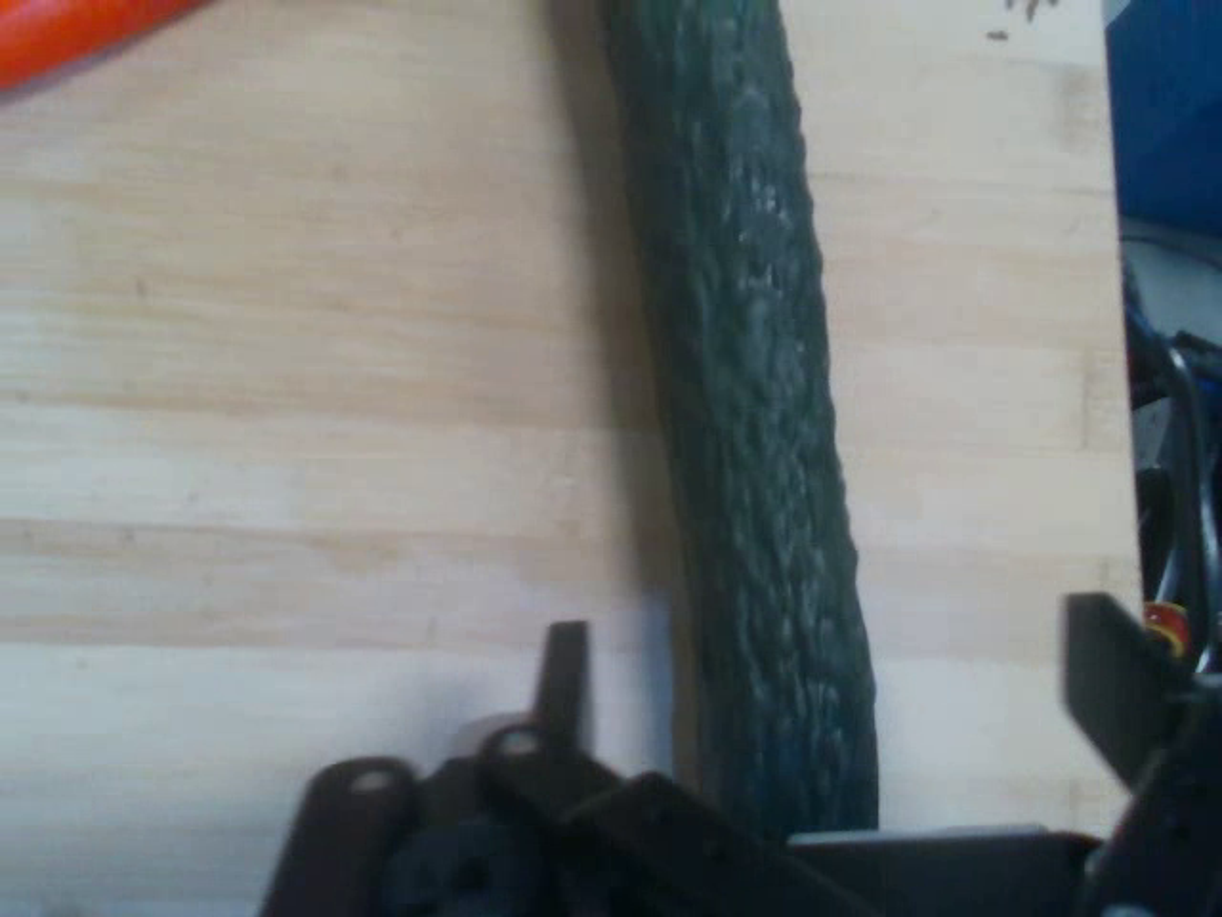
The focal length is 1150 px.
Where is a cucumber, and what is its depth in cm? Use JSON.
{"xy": [755, 421], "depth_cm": 21.2}
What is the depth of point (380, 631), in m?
0.23
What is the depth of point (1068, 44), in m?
0.29
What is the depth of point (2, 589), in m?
0.23
